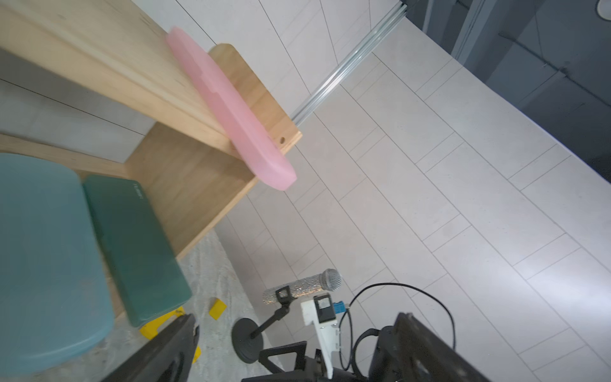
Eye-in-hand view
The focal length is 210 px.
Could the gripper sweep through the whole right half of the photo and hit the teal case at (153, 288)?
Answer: No.
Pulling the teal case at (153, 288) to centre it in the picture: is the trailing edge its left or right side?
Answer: Left.
